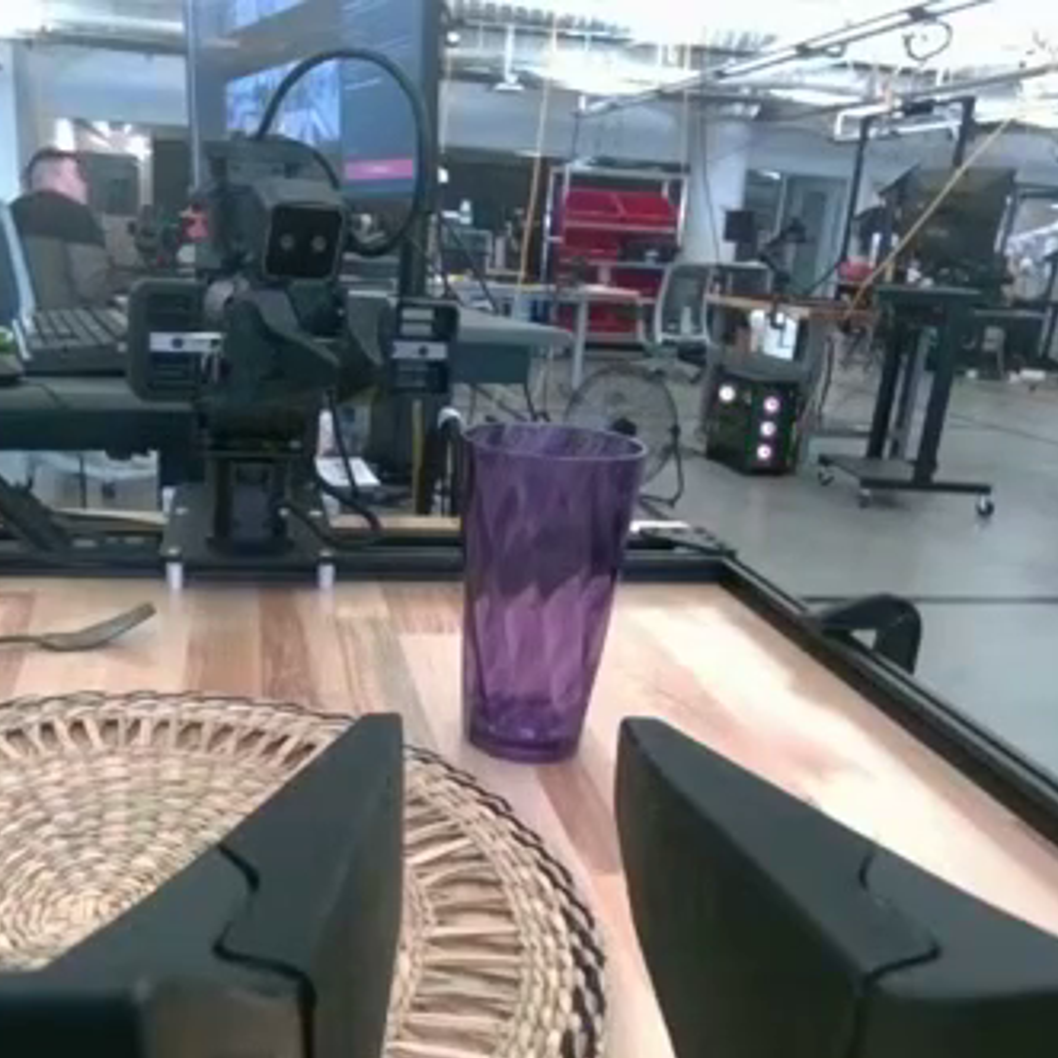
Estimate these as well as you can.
Treated as a south-up map, would the translucent purple plastic cup seen at (557, 474) lie to the south of the dark fork seen at (68, 640)?
Yes
In a left-right mirrored copy of the photo, which side of the translucent purple plastic cup seen at (557, 474) is the dark fork seen at (68, 640) on, right or left?
Right
After rotating the image 360 degrees, does the dark fork seen at (68, 640) appear to the left of the translucent purple plastic cup seen at (557, 474)?
Yes
